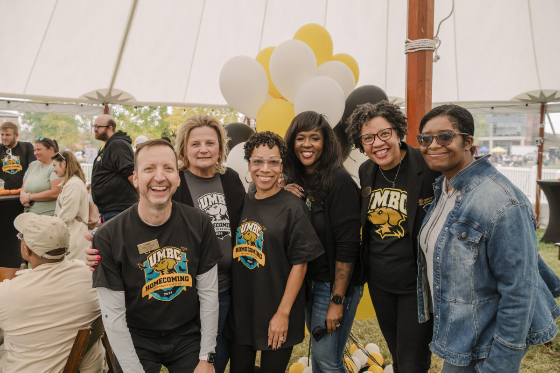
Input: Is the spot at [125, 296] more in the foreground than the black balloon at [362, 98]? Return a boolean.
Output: true
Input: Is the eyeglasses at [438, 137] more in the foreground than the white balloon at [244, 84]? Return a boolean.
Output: true
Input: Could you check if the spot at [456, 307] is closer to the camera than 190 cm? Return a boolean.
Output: true
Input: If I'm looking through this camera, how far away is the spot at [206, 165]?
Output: Somewhere near 129.4 cm.
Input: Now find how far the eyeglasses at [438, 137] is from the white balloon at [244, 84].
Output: It's about 121.8 cm.
